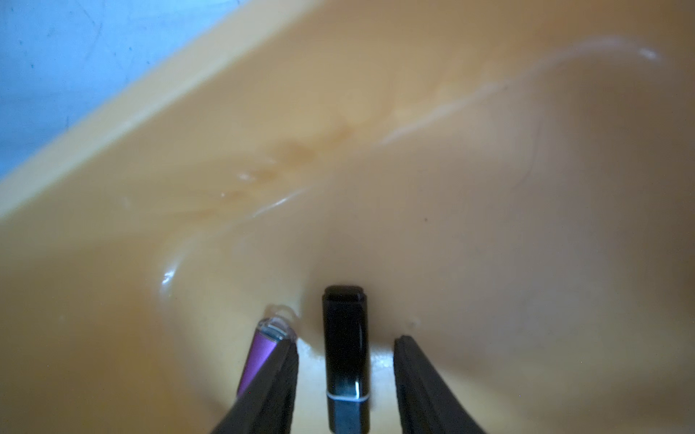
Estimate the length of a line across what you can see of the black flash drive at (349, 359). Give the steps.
Physical span: about 1.7 cm
Edge pixels: (326, 360), (368, 359)
Span in the image = sqrt((368 - 326)^2 + (360 - 359)^2) = 42 px
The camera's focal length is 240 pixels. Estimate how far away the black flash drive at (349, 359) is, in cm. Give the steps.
Distance from the camera = focal length * physical span / span in the image = 240 * 1.7 / 42 = 9.7 cm
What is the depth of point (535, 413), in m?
0.094
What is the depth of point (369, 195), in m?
0.094
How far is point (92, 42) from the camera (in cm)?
10.7
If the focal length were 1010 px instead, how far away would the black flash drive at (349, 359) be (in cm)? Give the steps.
Distance from the camera = focal length * physical span / span in the image = 1010 * 1.7 / 42 = 40.9 cm
